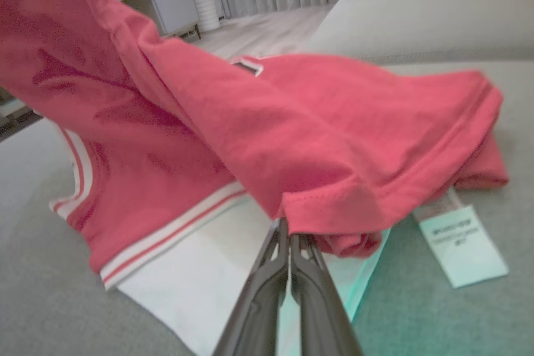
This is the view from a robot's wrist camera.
camera-to-pale label distance ... 12.6 cm
longest extent of the pale label ... 4.6 cm
